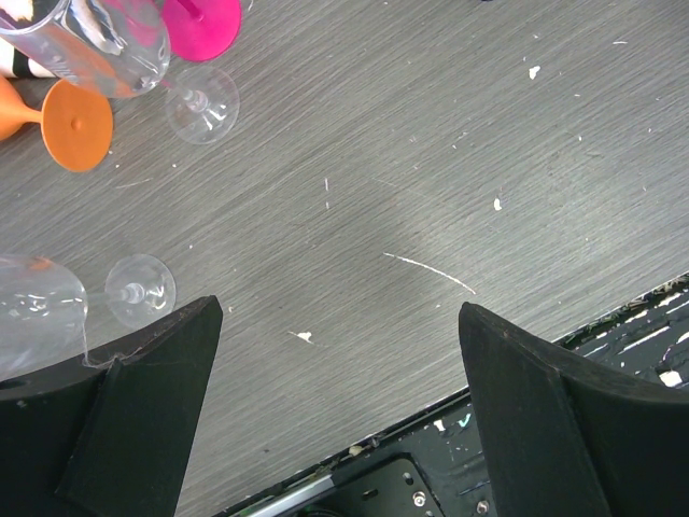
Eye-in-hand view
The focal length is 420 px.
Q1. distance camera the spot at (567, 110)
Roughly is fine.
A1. About 323 mm

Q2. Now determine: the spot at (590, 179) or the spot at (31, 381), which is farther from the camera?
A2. The spot at (590, 179)

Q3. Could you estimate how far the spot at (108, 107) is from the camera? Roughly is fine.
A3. About 366 mm

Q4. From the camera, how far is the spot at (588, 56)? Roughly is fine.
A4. About 320 mm

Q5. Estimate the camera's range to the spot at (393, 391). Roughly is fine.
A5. About 346 mm

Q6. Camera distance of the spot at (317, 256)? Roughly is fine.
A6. About 353 mm

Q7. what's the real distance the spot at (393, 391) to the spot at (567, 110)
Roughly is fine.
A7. About 261 mm

